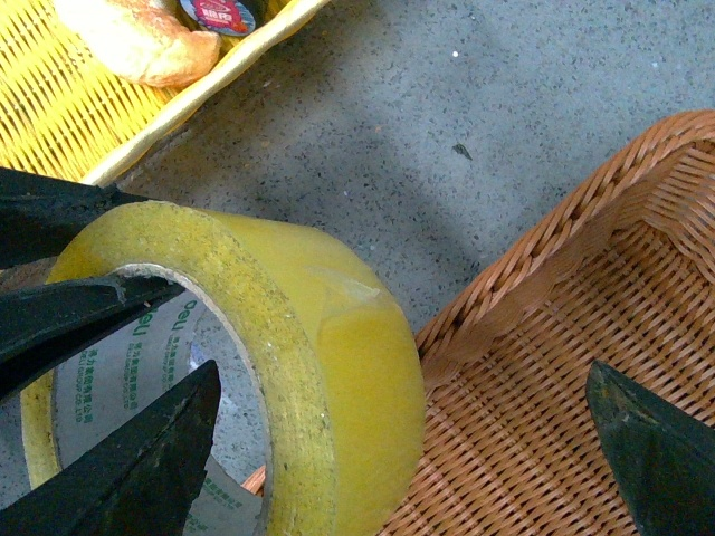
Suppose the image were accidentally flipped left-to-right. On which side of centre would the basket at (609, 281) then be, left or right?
Left.
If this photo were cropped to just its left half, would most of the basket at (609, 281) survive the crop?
No.
